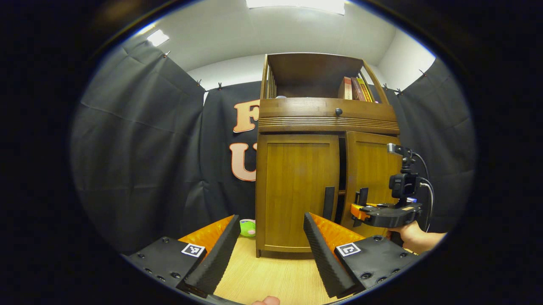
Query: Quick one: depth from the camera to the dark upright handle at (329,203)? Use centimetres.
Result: 39.2 cm, roughly.
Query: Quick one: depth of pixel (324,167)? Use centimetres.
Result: 43.9 cm, roughly.
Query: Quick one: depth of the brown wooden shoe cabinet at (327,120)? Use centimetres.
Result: 44.7 cm, roughly.
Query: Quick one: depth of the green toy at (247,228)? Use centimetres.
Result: 65.1 cm, roughly.
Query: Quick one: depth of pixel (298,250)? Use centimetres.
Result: 40.8 cm, roughly.
